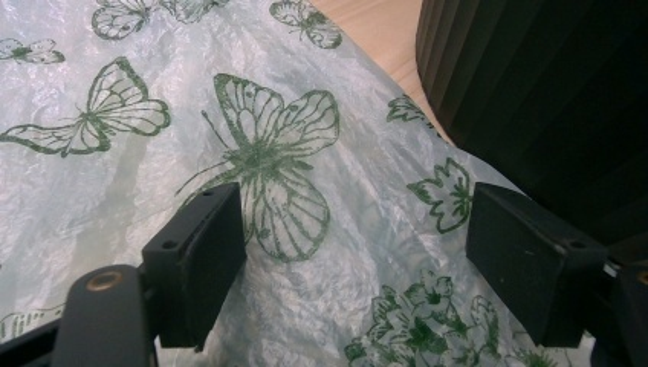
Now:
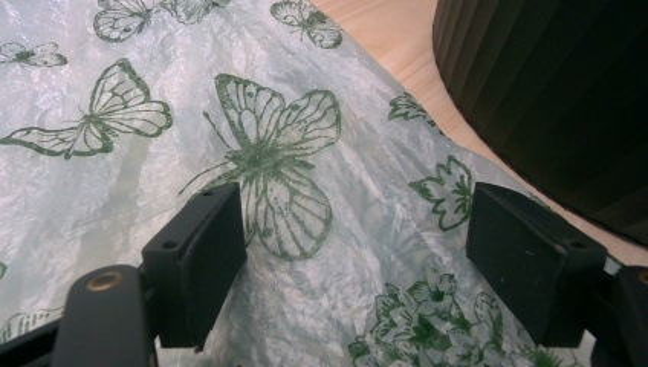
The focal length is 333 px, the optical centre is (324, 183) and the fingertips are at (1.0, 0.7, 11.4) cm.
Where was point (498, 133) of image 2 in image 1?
[479, 146]
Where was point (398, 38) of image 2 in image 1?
[381, 48]
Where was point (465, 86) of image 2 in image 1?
[447, 97]
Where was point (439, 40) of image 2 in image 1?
[421, 48]
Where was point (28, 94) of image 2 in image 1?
[24, 91]
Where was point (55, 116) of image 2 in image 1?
[52, 114]
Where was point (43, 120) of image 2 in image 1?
[39, 117]
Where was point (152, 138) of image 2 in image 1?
[149, 137]
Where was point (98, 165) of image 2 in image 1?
[95, 164]
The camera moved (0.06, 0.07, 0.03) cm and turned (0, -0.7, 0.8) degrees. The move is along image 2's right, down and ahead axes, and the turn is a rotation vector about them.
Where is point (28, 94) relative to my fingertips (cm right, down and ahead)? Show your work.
Same point in image 1: (24, 91)
Lens distortion: small
With the camera's turn undone = (24, 91) rotated by (0, 0.7, -0.8) degrees = (30, 96)
Parallax in x = 30 − 28 = 2 px, too small to triangulate
Estimated depth ≈ 13.8 cm
Right of the camera = (x − centre x) × depth ÷ focal length = (28 − 324) × 13.8 ÷ 333 = -12.3 cm
Down from the camera = (y − centre y) × depth ÷ focal length = (94 − 183) × 13.8 ÷ 333 = -3.7 cm
Offset = (right, down, depth) − fingertips = (-12.3, -3.7, 13.8) − (1.0, 0.7, 11.4) = (-13.3, -4.4, 2.4) cm
Between the fingers? no
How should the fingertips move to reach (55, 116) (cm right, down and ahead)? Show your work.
Same point in image 1: (52, 114)
Lens distortion: small
With the camera's turn undone = (52, 114) rotated by (0, 0.7, -0.8) degrees = (58, 118)
Parallax in x = 58 − 55 = 3 px, too small to triangulate
Estimated depth ≈ 13.2 cm
Right of the camera = (x − centre x) × depth ÷ focal length = (55 − 324) × 13.2 ÷ 333 = -10.7 cm
Down from the camera = (y − centre y) × depth ÷ focal length = (116 − 183) × 13.2 ÷ 333 = -2.7 cm
Offset = (right, down, depth) − fingertips = (-10.7, -2.7, 13.2) − (1.0, 0.7, 11.4) = (-11.7, -3.4, 1.8) cm
Between the fingers? no
